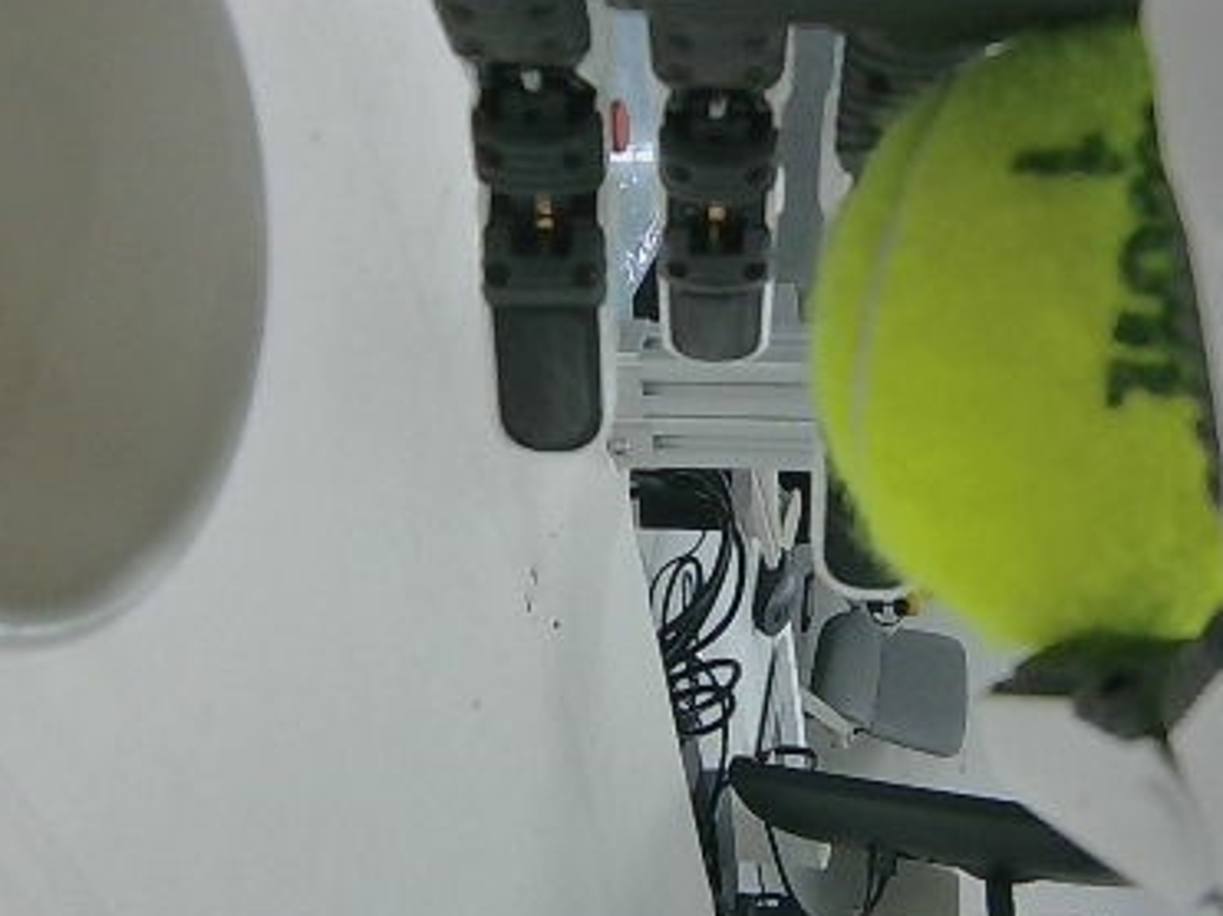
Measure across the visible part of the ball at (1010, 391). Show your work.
Physical size ≈ 4.5 cm
Endpoints: (962, 67), (1049, 650)
Size in pixels = √((1049 - 962)² + (650 - 67)²) = 589 px
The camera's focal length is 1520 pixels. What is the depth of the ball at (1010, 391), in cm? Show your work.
Distance = focal length · physical size / size in pixels = 1520 · 4.5 / 589 = 11.6 cm
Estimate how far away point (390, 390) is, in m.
0.46
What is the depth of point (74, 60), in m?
0.20
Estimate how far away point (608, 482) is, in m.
0.71
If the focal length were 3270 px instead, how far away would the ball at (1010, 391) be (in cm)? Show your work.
Distance = focal length · physical size / size in pixels = 3270 · 4.5 / 589 = 25.0 cm
